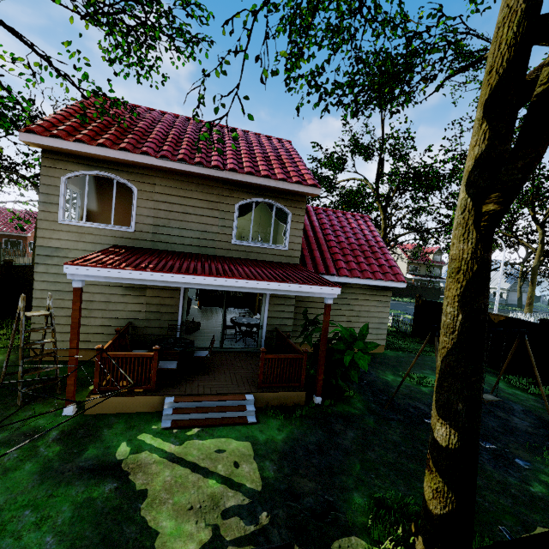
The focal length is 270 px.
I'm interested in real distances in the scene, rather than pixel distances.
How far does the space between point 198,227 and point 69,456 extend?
21.0 feet

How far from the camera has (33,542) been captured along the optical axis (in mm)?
3281

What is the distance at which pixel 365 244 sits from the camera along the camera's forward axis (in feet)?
42.9

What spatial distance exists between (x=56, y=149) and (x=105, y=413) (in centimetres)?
712

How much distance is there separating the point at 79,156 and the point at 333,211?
10.9 meters

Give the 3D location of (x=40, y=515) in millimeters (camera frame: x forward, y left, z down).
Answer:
(3613, 3077, 3167)

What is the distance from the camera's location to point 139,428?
5.54 m

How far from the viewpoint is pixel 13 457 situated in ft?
14.7

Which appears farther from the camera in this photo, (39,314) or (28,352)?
(28,352)

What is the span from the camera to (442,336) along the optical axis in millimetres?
3145

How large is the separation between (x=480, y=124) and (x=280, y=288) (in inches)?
181

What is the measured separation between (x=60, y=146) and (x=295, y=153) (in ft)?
26.2

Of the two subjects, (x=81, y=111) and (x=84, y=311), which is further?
(x=81, y=111)

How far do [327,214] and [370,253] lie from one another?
3.13 metres

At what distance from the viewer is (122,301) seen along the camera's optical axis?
8531mm

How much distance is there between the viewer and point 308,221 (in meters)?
13.3

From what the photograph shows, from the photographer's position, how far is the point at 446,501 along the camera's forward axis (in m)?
3.01

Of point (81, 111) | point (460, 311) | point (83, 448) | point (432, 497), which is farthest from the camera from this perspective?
point (81, 111)

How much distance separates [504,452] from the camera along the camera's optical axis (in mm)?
5973

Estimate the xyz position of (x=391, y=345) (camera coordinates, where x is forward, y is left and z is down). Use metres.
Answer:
(13.88, -5.92, 3.58)

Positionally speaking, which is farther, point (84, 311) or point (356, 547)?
point (84, 311)

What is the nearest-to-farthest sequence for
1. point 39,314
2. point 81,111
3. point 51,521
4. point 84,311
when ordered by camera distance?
1. point 51,521
2. point 39,314
3. point 84,311
4. point 81,111

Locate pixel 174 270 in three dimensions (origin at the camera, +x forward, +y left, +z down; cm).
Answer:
(611, 222, -9)
